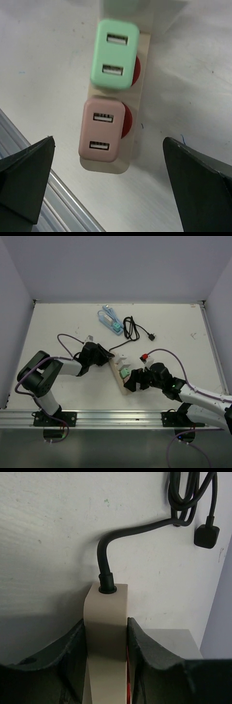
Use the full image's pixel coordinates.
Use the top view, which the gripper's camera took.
hand lined up w/ the green plug located at <114, 47> to within 5 centimetres? Format: JSON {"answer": false}
Estimate how much forward motion is left before the fingertips come level with the green plug located at <114, 47>. Use cm. Format: JSON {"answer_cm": 2.6}
What's the straight-line gap from fingertip to the pink plug located at <101, 130>, in cm? Format: JSON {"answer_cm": 2.4}
